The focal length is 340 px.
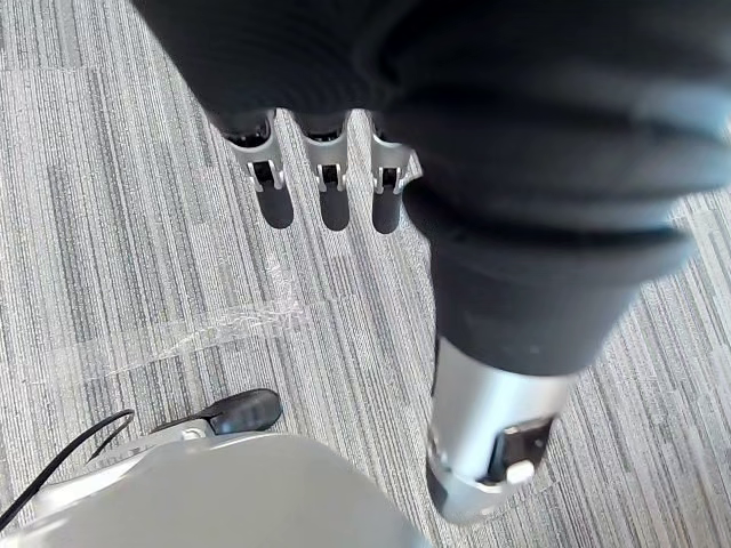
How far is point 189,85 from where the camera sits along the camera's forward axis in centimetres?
6.3

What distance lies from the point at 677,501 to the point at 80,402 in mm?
1222

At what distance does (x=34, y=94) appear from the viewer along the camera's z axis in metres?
0.54

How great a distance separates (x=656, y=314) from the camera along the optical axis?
926 millimetres

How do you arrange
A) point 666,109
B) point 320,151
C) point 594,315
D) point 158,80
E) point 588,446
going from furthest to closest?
1. point 588,446
2. point 158,80
3. point 320,151
4. point 594,315
5. point 666,109

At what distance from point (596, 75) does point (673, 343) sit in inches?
46.84

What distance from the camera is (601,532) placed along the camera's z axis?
71.0cm

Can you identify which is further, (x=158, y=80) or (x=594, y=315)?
(x=158, y=80)

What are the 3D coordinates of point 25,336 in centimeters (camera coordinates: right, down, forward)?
(-49.0, 7.4, 48.0)

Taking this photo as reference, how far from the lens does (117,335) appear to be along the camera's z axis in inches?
20.23

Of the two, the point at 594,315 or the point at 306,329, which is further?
the point at 306,329

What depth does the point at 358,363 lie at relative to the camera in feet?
2.02

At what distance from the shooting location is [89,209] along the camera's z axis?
0.53 metres

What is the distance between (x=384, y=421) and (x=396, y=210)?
52.7 centimetres

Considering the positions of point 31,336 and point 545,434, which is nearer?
point 545,434

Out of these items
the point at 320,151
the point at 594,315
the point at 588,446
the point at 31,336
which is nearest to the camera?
the point at 594,315

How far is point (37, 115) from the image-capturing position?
0.53 meters

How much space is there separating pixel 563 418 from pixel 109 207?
931 mm

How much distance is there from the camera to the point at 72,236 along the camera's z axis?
51.9 centimetres

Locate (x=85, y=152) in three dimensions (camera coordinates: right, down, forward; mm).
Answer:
(-457, -206, 543)

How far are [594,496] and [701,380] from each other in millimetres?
515

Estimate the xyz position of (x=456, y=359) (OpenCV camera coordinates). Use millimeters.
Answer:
(20, 18, 85)

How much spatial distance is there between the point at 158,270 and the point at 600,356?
92.7 centimetres
